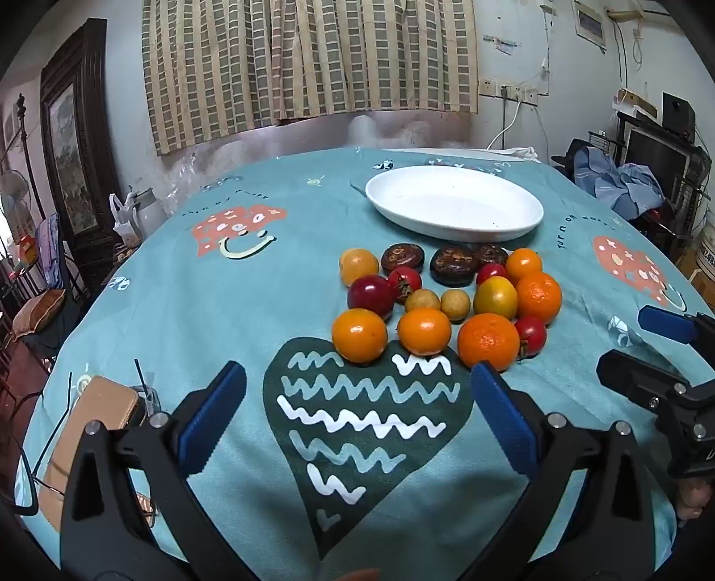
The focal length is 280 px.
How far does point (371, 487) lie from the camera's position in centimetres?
12.1

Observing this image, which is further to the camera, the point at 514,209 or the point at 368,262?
the point at 514,209

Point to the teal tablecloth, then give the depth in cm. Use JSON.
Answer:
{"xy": [224, 313], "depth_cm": 23.4}

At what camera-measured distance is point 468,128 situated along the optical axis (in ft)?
3.439

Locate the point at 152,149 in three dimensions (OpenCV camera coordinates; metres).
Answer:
(-1.054, -0.691, 0.987)

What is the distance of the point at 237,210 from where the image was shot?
39.7 cm

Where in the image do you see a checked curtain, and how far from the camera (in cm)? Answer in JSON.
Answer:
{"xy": [309, 58], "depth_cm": 73.0}

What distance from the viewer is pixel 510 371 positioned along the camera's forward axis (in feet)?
0.539

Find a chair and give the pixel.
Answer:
[626, 179]

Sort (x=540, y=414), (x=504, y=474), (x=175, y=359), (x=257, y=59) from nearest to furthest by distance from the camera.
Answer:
(x=540, y=414)
(x=504, y=474)
(x=175, y=359)
(x=257, y=59)

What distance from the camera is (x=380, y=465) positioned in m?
0.131

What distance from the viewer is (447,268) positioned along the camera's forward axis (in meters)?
0.241

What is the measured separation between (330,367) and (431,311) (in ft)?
0.269

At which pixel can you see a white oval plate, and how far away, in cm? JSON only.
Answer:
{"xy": [454, 201], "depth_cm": 39.3}

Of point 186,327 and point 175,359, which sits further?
point 186,327

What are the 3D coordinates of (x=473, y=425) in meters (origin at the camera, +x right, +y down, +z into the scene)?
(0.071, 0.087, 0.141)

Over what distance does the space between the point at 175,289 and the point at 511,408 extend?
1.029 ft

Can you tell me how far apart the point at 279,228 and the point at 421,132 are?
1.030 meters

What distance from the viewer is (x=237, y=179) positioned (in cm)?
57.1

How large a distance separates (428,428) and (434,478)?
0.033 meters

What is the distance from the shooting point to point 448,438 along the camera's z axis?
0.138m
